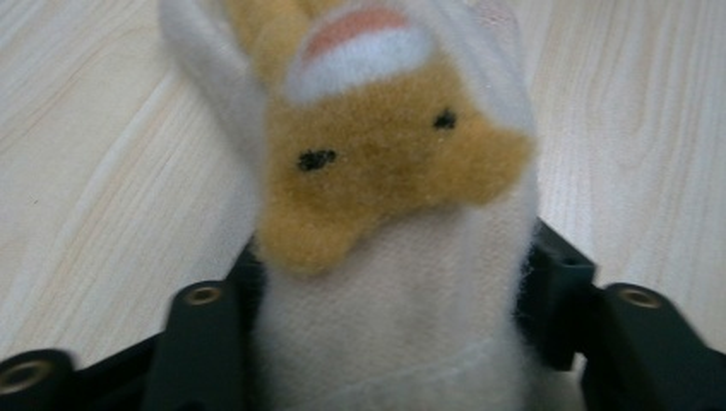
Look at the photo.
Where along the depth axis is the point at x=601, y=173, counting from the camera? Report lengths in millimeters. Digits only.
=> 122
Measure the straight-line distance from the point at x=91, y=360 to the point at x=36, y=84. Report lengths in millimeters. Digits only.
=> 99
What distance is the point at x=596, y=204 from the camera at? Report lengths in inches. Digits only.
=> 4.7
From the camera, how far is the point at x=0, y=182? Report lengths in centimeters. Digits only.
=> 11.8
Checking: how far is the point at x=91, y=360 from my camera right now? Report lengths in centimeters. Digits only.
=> 10.1
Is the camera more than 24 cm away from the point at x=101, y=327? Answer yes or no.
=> No
